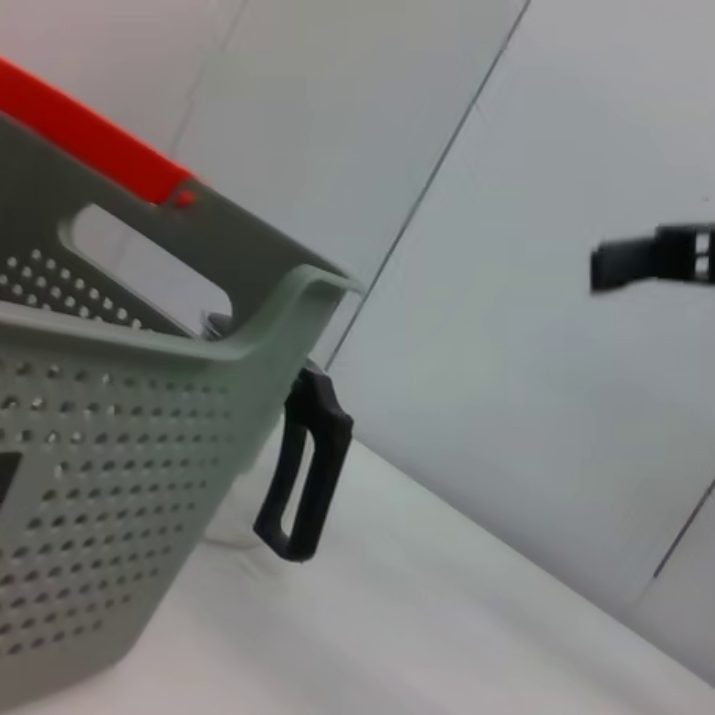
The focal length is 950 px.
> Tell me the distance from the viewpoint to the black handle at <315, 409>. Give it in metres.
0.55 m
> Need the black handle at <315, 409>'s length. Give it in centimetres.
11 cm
